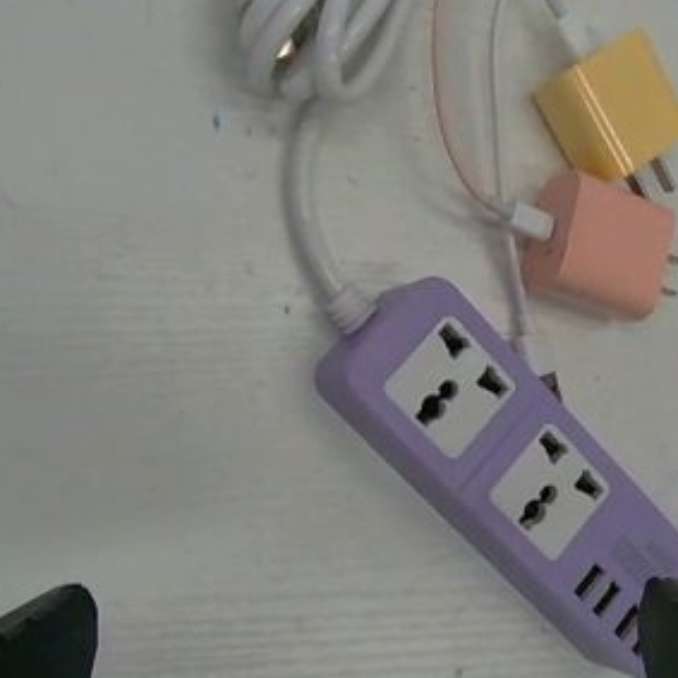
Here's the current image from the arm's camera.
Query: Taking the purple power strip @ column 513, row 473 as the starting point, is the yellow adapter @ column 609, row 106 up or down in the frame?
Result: up
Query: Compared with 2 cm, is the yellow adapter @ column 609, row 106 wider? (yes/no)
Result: yes
